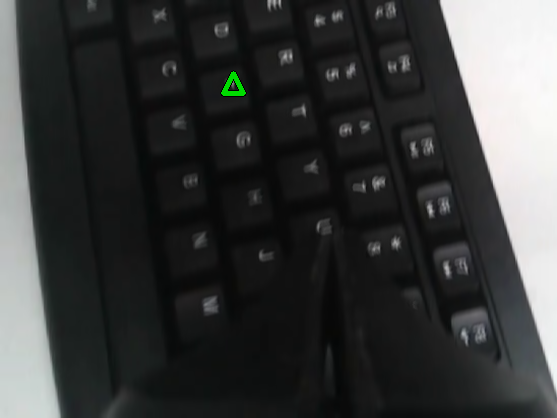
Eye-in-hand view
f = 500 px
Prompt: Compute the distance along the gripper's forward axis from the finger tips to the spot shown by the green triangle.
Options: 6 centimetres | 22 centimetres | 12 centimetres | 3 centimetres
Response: 6 centimetres

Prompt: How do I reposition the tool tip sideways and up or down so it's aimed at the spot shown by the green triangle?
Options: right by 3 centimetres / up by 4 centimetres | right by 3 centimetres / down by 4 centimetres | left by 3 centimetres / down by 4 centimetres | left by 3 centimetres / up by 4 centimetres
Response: left by 3 centimetres / up by 4 centimetres

